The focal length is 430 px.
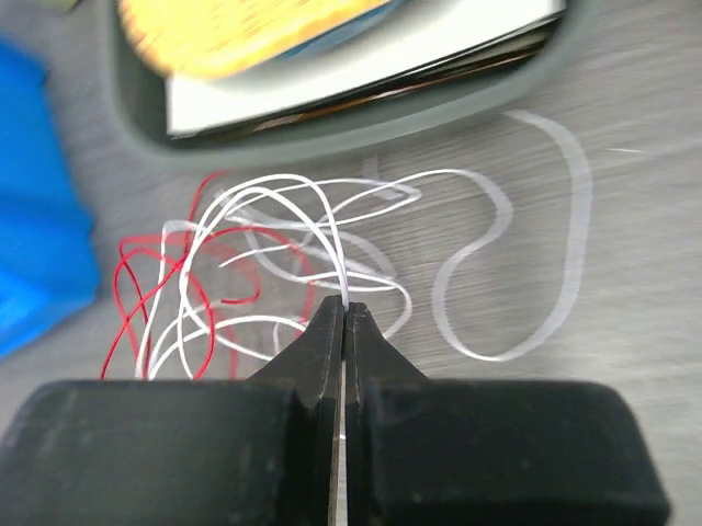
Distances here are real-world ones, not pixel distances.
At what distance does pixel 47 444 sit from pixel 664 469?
253 mm

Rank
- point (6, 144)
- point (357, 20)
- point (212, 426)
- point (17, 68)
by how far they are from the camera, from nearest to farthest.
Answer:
1. point (212, 426)
2. point (357, 20)
3. point (6, 144)
4. point (17, 68)

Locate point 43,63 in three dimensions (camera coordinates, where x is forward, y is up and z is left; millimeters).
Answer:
(343, 161, 250)

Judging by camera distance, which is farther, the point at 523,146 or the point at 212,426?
the point at 523,146

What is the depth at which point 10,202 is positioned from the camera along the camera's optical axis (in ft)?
0.851

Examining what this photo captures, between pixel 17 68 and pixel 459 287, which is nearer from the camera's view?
pixel 459 287

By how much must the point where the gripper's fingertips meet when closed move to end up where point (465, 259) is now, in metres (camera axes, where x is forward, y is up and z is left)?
(0.086, 0.020, -0.065)

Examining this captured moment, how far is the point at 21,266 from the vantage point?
0.247 metres

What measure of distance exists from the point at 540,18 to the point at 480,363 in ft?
0.564

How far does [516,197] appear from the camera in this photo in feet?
0.758

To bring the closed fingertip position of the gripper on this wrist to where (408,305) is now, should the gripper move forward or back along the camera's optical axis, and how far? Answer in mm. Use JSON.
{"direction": "forward", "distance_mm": 92}

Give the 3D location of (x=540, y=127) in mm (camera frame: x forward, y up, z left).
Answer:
(231, 73, -102)

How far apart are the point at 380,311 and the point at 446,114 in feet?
0.373

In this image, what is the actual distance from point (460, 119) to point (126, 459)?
17.9cm

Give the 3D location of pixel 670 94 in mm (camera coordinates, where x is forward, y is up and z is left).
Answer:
(215, 85, -161)

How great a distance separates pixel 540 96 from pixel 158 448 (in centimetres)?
25.5

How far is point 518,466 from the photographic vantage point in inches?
1.20

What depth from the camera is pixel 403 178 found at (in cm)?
24.9

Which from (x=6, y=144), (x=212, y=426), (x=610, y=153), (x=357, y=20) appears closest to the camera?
(x=212, y=426)

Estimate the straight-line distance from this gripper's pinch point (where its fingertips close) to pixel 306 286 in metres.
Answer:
0.113

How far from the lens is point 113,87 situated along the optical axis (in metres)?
0.238

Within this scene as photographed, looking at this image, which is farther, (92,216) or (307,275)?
(92,216)

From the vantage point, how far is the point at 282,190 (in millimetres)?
270

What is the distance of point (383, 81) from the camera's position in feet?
0.739

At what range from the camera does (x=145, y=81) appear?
10.08 inches

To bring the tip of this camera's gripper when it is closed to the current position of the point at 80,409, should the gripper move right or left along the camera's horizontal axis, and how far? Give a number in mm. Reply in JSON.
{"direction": "left", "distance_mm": 18}

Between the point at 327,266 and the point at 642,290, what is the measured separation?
0.542 ft
